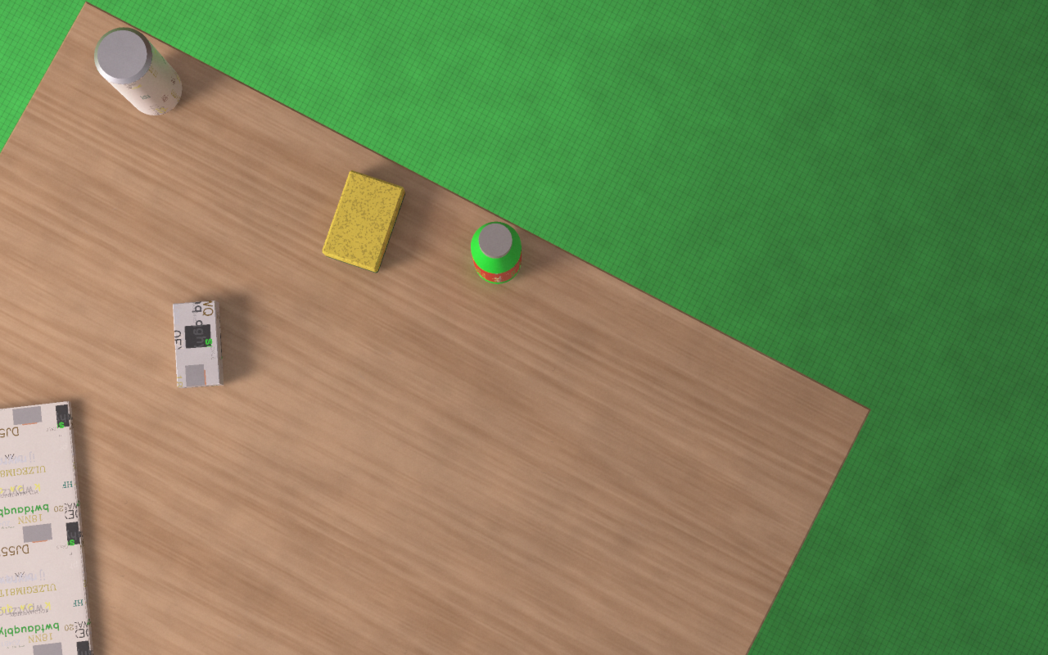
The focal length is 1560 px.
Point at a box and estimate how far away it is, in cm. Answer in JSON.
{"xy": [198, 344], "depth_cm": 150.8}
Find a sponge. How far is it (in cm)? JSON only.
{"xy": [363, 221], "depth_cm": 151.5}
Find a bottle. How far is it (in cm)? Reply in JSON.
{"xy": [496, 252], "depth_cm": 139.9}
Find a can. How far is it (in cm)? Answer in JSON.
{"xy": [137, 70], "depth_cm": 141.7}
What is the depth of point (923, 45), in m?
2.309
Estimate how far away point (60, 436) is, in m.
1.511
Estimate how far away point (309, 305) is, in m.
1.532
